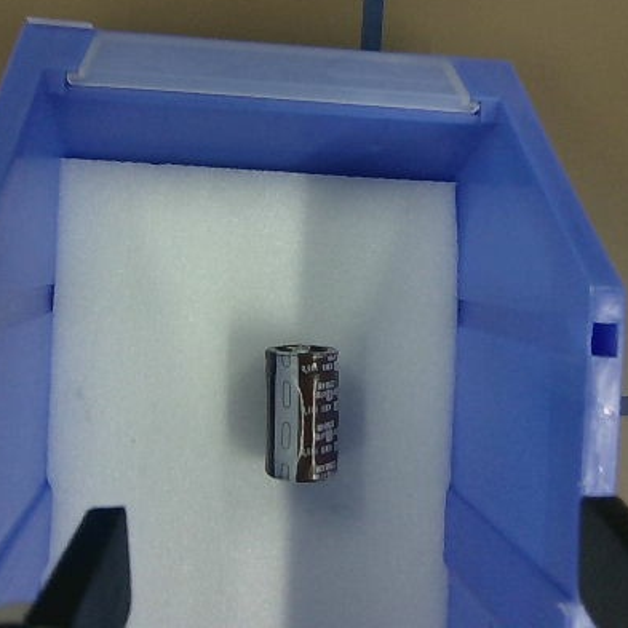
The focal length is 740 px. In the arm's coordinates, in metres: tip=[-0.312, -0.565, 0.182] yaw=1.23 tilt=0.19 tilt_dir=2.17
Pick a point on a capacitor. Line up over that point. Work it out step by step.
Capacitor: pixel (301, 373)
Where the gripper would land: (284, 411)
Gap right in the image ≈ 0.006 m
Gap up in the image ≈ 0.015 m
Image right, in the arm's axes = (cos(yaw), sin(yaw)) = (cos(1.23), sin(1.23)) = (0.334, 0.942)
Image up, in the arm's axes = (-sin(yaw), cos(yaw)) = (-0.942, 0.334)
Move = gap right × image right + gap up × image up = 0.006 × (0.334, 0.942) + 0.015 × (-0.942, 0.334) = (-0.012, 0.011) m
New position = tip + move = (-0.312, -0.565) + (-0.012, 0.011) = (-0.324, -0.554) m
Distance to move = √((-0.012)² + 0.011²) = 0.016 m
Lined up before the move (within 0.02 m)? 0.016 < 0.02, so yes
